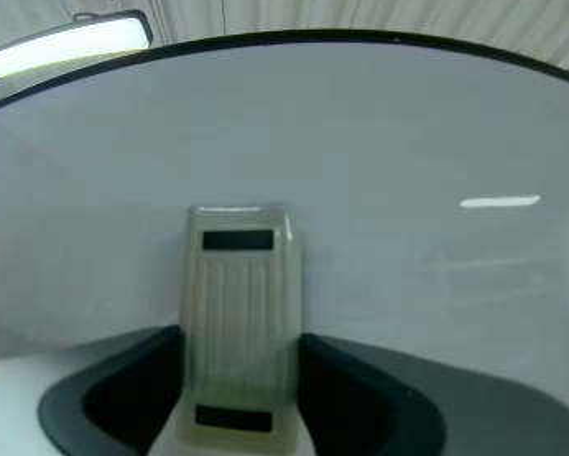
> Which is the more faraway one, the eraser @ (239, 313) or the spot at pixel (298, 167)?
The spot at pixel (298, 167).
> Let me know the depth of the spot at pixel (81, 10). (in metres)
0.842 metres.
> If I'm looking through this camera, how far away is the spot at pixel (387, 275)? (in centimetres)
11.7 centimetres.
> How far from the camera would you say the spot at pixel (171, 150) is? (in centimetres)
14.3 centimetres.
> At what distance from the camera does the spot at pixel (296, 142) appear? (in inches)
6.7 inches.
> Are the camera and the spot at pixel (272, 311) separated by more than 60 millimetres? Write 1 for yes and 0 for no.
1
